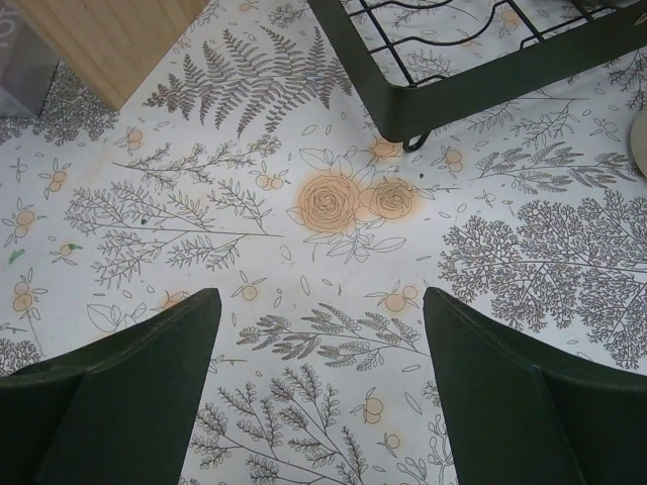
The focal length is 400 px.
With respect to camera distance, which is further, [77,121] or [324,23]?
[77,121]

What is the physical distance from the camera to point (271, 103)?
28.9 cm

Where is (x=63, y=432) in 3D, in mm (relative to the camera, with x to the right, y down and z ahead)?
(-41, 29, 61)

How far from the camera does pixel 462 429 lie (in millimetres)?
107

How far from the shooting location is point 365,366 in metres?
0.23

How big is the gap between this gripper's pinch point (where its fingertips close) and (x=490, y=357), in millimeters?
72

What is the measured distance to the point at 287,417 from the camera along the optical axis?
0.731 feet

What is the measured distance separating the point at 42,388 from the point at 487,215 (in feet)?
0.80

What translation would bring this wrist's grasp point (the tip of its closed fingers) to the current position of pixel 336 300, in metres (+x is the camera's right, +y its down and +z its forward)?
(0.009, 0.013, 0.092)

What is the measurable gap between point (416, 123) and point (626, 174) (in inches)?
5.65

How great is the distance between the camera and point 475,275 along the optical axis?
239 millimetres

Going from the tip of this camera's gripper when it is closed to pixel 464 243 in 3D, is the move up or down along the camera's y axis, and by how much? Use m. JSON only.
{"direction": "up", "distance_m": 0.022}

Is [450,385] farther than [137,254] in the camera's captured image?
No

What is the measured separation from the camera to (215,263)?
25.5 centimetres

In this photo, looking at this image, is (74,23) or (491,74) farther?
(74,23)

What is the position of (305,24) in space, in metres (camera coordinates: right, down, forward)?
(-0.014, -0.174, 0.309)

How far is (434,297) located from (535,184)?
16.4 cm

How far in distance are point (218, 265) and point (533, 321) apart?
193 millimetres

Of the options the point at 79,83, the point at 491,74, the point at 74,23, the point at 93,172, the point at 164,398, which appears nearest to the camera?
the point at 164,398

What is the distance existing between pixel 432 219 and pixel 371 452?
14.1cm

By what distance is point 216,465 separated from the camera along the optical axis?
218 millimetres

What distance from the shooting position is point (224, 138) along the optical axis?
11.13 inches

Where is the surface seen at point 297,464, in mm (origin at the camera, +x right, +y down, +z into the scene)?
(-14, 119, 215)

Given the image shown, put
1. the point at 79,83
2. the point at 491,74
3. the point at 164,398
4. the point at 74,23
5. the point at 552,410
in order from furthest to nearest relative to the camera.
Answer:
1. the point at 79,83
2. the point at 74,23
3. the point at 491,74
4. the point at 164,398
5. the point at 552,410

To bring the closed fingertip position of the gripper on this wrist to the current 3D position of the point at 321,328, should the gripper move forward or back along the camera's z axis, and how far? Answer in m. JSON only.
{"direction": "forward", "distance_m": 0.087}

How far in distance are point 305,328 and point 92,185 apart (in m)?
0.18

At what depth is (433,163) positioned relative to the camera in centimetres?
26.4
